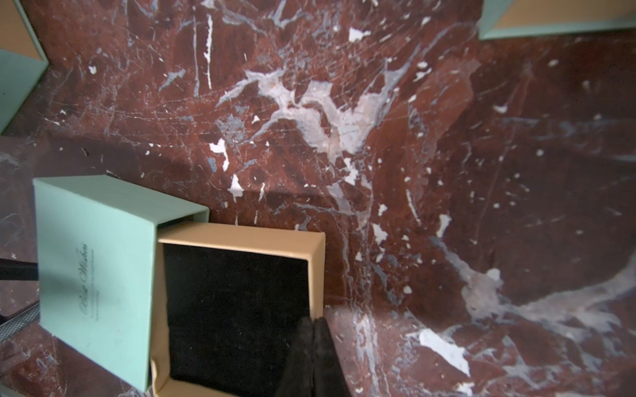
Q: Give me the in-plane correction for aiming the gripper at the mint-green jewelry box sleeve at x=93, y=268.
A: Left by 11.8cm, up by 0.3cm.
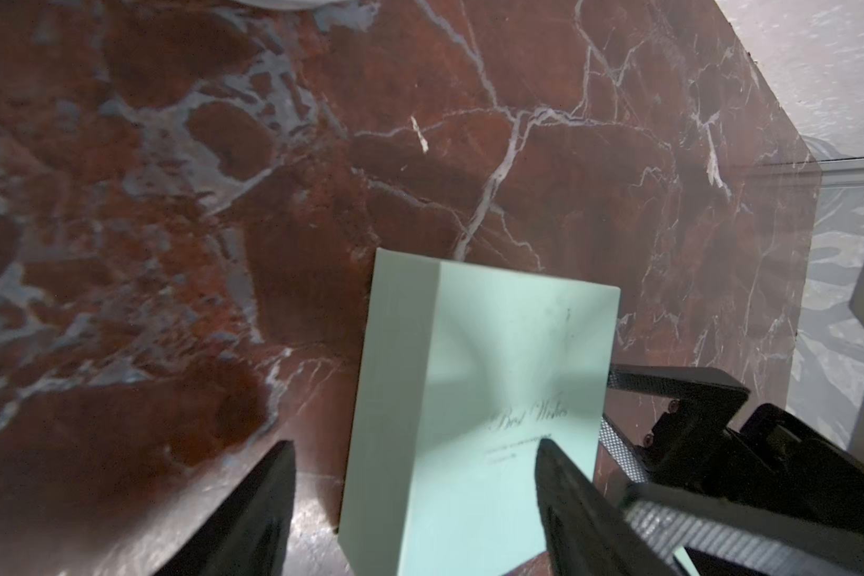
Q: Give me the in-plane correction for aiming the gripper at the box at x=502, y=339.
A: Right by 2.5cm, up by 2.2cm.
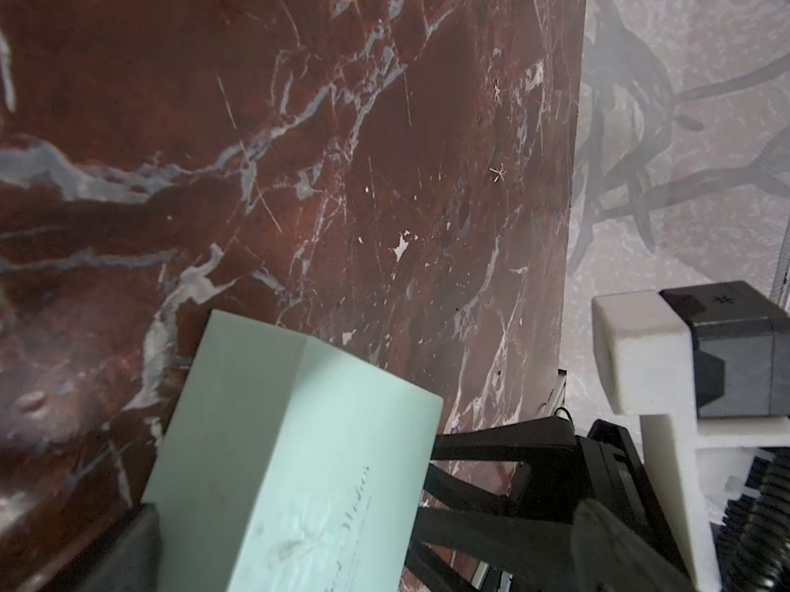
Q: Give me the in-plane correction for aiming the gripper at the box at x=285, y=496.
A: Left by 1.8cm, up by 0.5cm.
